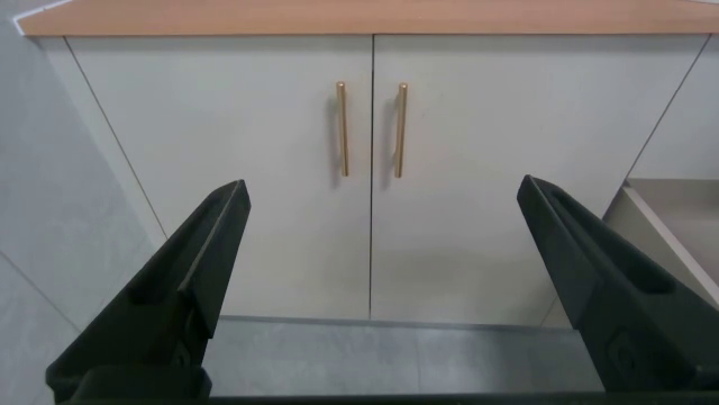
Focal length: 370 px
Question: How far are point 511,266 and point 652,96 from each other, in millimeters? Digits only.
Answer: 371

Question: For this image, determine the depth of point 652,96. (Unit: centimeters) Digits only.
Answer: 48.0

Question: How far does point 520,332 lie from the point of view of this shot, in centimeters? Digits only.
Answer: 95.3

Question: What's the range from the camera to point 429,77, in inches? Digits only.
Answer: 18.6

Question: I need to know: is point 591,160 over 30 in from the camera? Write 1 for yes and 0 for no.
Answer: 0

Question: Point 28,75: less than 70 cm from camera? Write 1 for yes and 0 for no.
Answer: 1

